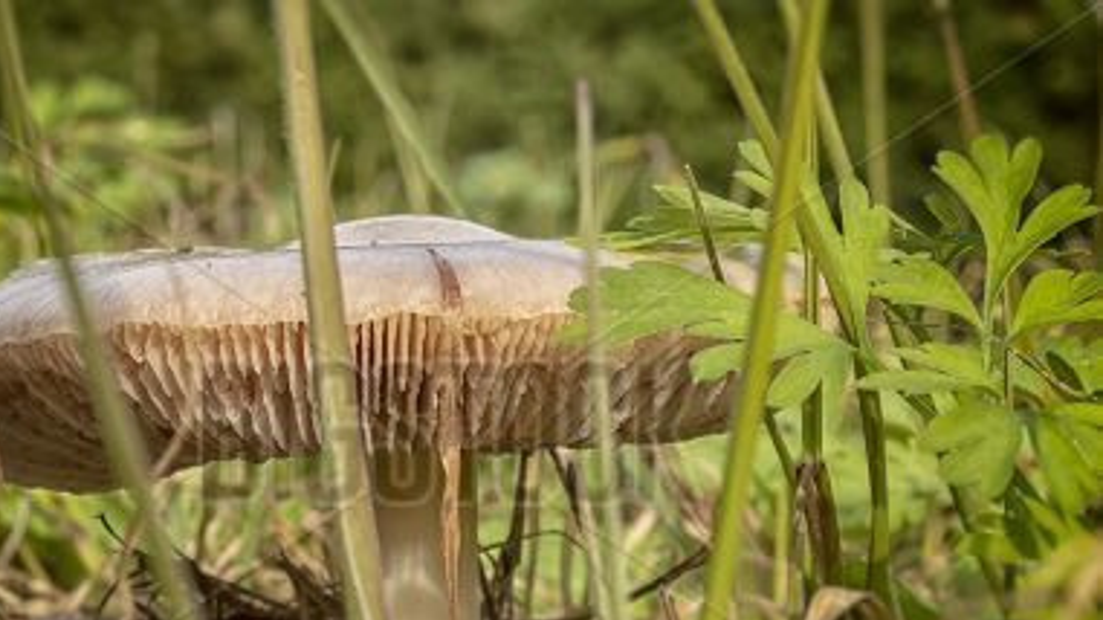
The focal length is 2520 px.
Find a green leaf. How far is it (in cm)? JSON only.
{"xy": [681, 308], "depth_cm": 26.9}
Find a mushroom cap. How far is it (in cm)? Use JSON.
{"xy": [259, 354], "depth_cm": 28.2}
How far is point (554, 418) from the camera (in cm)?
30.6
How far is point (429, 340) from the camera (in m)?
0.282
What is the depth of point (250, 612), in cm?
32.6
